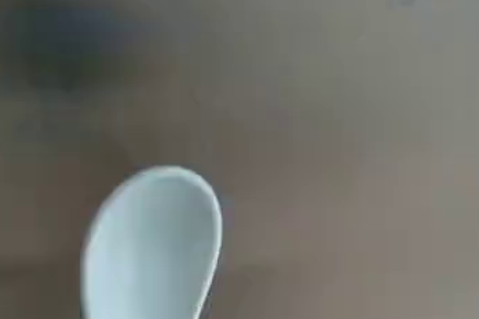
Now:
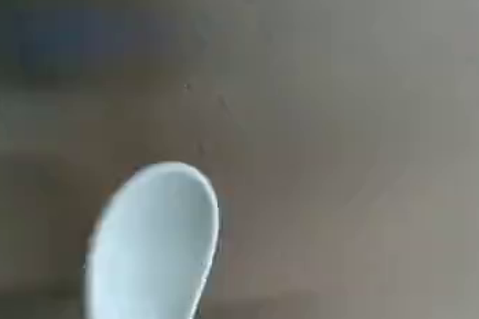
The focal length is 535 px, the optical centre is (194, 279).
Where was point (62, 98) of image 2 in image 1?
[99, 111]
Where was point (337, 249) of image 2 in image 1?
[317, 229]
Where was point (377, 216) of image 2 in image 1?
[348, 202]
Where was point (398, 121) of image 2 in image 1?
[361, 125]
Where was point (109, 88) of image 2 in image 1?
[135, 103]
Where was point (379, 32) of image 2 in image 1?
[343, 56]
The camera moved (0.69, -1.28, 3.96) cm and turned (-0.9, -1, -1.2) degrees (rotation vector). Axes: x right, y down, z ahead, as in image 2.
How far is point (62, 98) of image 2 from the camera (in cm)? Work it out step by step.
Match in image 1: (99, 111)
Lens distortion: small
Corrected for the turn = (99, 111) rotated by (0.9, 1, 1.2) degrees = (112, 100)
Shift in x = 112 − 62 = 50 px
Pixels from centre = 112 − 194 = -82 px
Depth = (focal length × move right − pixels from centre × move ahead) / shift = (535 × 0.69 − (-82) × 3.96) / 50 = (369.15 − (-324.72)) / 50 = 693.87 / 50 = 13.9 cm
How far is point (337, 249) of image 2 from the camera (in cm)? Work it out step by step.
Match in image 1: (317, 229)
Lens distortion: small
Corrected for the turn = (317, 229) rotated by (0.9, 1, 1.2) degrees = (328, 223)
Shift in y = 223 − 249 = -26 px
Pixels from centre = 223 − 279 = -56 px
Depth = (focal length × move down − pixels from centre × move ahead) / shift = (535 × (-1.28) − (-56) × 3.96) / (-26) = (-684.8 − (-221.76)) / (-26) = -463.04 / (-26) = 17.8 cm
